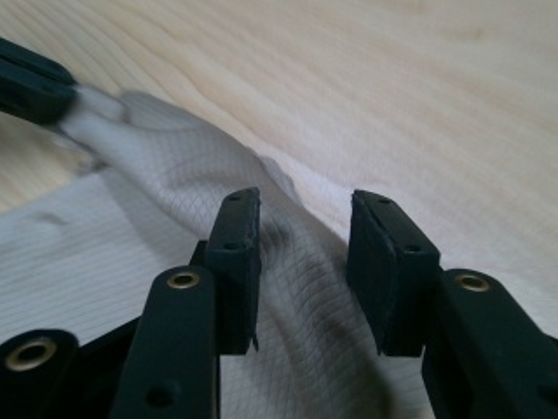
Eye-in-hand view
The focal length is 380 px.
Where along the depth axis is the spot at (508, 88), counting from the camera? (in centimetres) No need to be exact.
18 cm
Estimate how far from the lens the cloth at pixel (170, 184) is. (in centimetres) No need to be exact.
14 cm
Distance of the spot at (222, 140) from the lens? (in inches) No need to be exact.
6 in
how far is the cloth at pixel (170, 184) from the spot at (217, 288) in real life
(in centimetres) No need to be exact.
8 cm
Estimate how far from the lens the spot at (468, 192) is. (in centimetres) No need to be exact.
16 cm
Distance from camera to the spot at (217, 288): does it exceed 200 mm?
no
